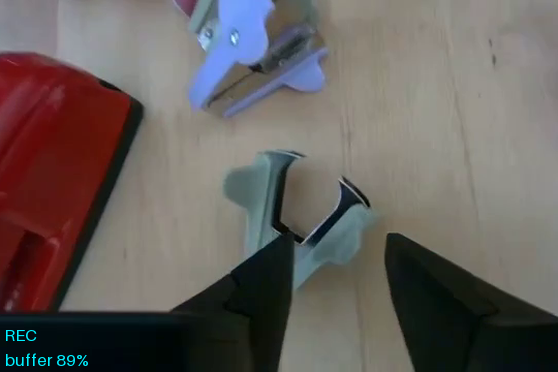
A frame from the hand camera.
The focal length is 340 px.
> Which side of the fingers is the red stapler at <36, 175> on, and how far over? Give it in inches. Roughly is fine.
Left by 4 inches.
